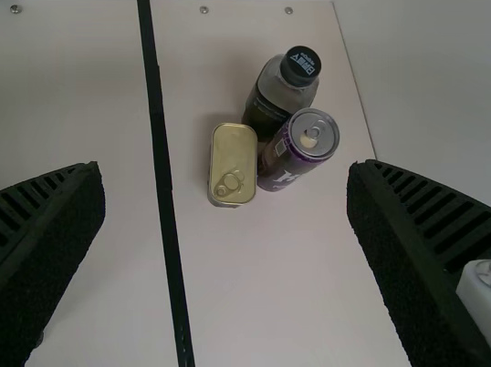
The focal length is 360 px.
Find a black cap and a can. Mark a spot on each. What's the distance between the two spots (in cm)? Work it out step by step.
Black cap: at (300, 66), depth ~ 36.0 cm
Can: at (307, 141), depth ~ 35.2 cm
Gap across the image ~ 7.5 cm
Depth gap = 36.0 - 35.2 = 0.8 cm
Straight-line distance = sqrt(gap across the image**2 + depth gap**2) = sqrt(7.5**2 + 0.8**2) = 7.5 cm
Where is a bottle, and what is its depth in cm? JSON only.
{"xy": [286, 85], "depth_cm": 37.7}
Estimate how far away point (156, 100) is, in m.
0.487
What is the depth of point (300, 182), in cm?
49.9
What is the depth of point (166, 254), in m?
0.428
